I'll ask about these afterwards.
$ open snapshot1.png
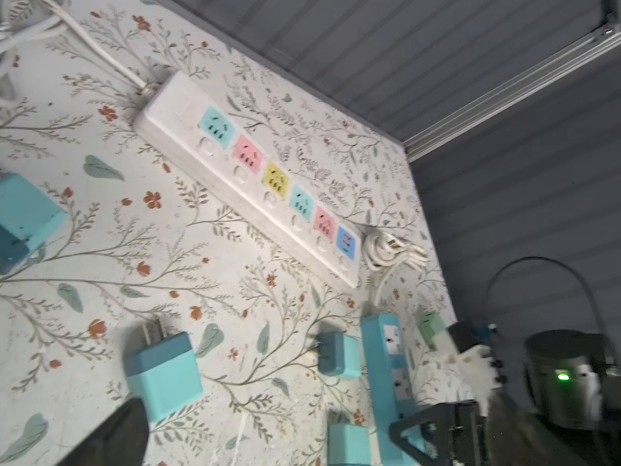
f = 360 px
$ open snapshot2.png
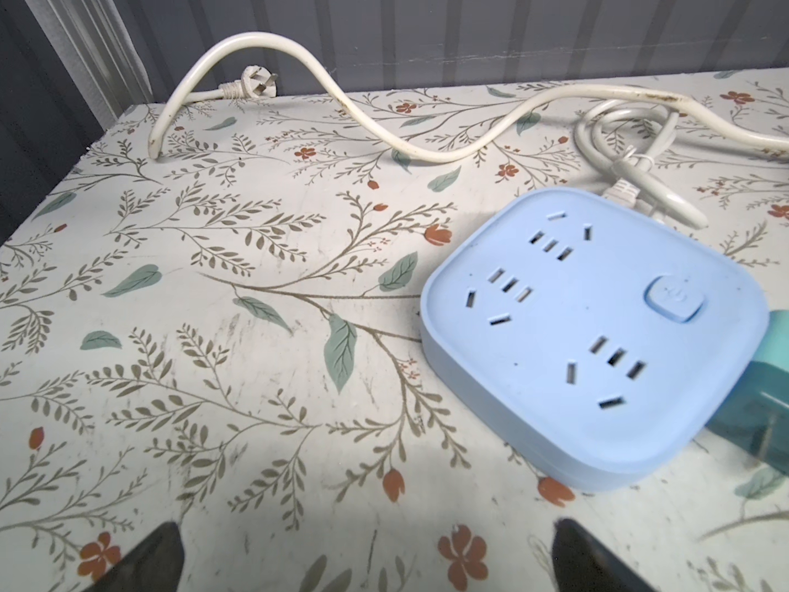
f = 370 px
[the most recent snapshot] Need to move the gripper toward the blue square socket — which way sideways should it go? Right.
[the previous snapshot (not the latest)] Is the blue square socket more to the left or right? Left.
